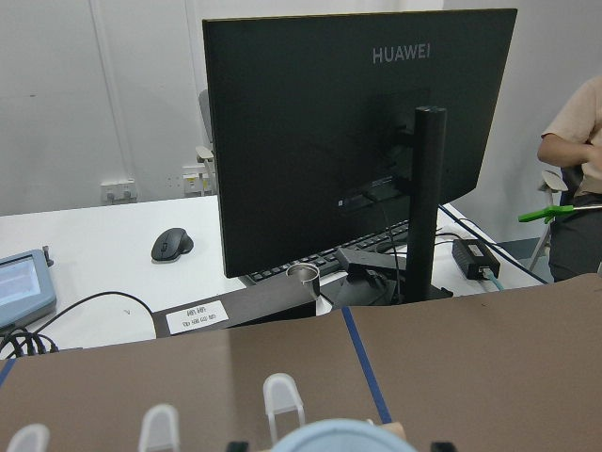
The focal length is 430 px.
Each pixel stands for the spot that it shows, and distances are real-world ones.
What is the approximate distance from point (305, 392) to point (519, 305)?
12.08 inches

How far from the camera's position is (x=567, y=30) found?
1.746 metres

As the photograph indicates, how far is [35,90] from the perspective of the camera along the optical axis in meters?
2.084

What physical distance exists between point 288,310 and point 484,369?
0.896 ft

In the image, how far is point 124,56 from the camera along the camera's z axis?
2.079 meters

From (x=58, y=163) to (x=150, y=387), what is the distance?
85.32 inches

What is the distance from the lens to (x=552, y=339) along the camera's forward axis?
503 millimetres

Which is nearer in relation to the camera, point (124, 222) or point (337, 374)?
point (337, 374)

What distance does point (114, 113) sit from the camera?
7.189 ft

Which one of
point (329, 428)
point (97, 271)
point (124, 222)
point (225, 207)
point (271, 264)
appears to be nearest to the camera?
point (329, 428)

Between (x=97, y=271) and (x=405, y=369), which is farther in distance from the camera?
(x=97, y=271)

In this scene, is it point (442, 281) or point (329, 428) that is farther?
point (442, 281)

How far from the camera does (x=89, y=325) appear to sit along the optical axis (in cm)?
71.7

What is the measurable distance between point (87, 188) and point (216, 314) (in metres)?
2.030

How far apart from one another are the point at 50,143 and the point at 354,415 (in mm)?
2307

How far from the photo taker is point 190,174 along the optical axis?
2.390m

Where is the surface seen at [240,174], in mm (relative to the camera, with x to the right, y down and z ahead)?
(-73, -59, 516)

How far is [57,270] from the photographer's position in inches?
34.28

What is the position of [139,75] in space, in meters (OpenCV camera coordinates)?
(-0.796, -0.728, 2.130)

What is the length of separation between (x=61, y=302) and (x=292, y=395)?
677mm

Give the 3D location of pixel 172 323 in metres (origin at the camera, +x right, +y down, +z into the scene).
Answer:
(-0.181, 0.138, 0.608)

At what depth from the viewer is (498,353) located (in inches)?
19.14

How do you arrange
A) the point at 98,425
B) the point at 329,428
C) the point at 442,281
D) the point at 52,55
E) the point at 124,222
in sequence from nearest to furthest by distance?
the point at 329,428 → the point at 98,425 → the point at 442,281 → the point at 124,222 → the point at 52,55
